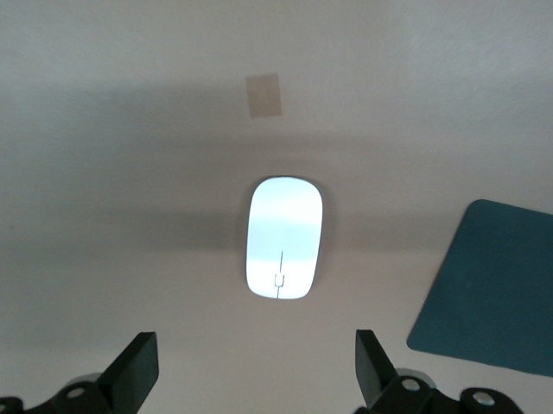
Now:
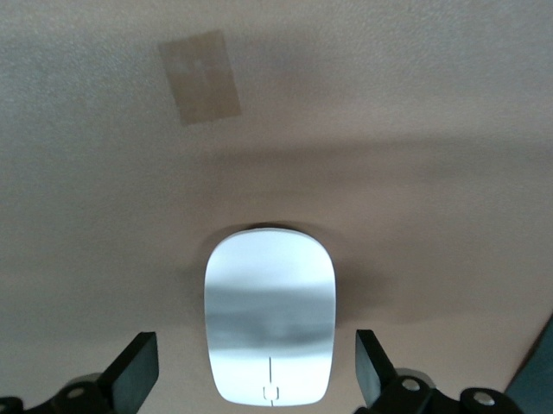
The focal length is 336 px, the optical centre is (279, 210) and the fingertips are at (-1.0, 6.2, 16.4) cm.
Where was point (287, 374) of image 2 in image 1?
[288, 270]
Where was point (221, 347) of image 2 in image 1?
[253, 252]
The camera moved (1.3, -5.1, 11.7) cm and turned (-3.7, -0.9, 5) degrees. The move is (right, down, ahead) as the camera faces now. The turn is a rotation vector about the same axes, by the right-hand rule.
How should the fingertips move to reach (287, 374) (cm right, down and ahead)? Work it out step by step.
In image 1: (288, 270)
Lens distortion: small
Corrected for the turn = (288, 270) rotated by (3.7, 0.9, -5) degrees = (297, 247)
Disparity in y = 247 - 374 = -127 px
Pixels from centre = 247 - 210 = 37 px
Depth = (focal length · move down - pixels from centre · move ahead) / disparity = (336 · (-5.1) - 37 · 11.7) / (-127) = (-1713.6 - 432.9) / (-127) = -2146.5 / (-127) = 16.9 cm
Right of the camera = (x - centre x) · depth / focal length = (287 - 279) · 16.9 / 336 = 0.4 cm
Down from the camera = (y - centre y) · depth / focal length = (374 - 210) · 16.9 / 336 = 8.2 cm
Offset = (right, down, depth) - fingertips = (0.4, 8.2, 16.9) - (-1.0, 6.2, 16.4) = (1.4, 2.0, 0.5) cm
Between the fingers? no
